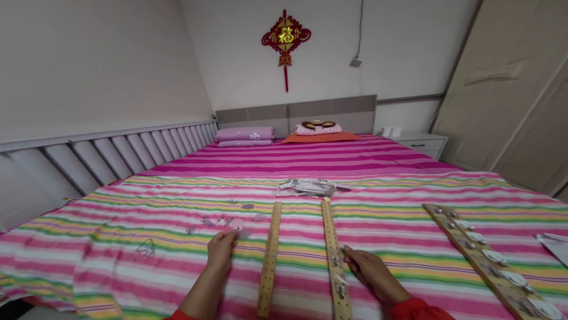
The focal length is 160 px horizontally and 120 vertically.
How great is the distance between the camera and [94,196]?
77.8 cm

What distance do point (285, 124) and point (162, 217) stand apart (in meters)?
1.881

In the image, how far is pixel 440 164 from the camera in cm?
110.3

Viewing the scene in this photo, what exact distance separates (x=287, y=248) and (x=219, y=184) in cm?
57.3

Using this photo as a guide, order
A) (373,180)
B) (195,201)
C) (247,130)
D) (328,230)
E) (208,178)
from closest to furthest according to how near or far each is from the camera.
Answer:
(328,230) → (195,201) → (373,180) → (208,178) → (247,130)

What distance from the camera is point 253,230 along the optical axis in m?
0.504

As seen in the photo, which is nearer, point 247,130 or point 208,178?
point 208,178

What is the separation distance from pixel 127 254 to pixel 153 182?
0.632 metres

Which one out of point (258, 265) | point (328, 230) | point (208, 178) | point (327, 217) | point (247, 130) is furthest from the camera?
point (247, 130)

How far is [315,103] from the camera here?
199.6 centimetres

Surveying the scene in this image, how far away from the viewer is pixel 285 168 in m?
1.041

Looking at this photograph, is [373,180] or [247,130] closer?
[373,180]

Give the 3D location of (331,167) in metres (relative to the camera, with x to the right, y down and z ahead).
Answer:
(0.301, 0.066, 1.046)

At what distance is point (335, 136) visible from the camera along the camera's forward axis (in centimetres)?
181.1

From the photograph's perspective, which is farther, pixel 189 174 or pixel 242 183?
pixel 189 174

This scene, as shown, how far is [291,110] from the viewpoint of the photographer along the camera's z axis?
2.059 metres

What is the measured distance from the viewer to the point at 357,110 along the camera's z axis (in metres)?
1.987

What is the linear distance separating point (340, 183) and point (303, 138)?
106.7cm

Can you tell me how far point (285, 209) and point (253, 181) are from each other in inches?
13.08

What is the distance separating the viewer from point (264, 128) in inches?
69.38

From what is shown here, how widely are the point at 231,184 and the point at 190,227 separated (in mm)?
354

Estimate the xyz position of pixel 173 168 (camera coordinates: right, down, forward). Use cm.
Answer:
(-88.3, 8.5, 114.8)

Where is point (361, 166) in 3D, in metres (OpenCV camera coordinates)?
(0.481, 0.054, 1.051)
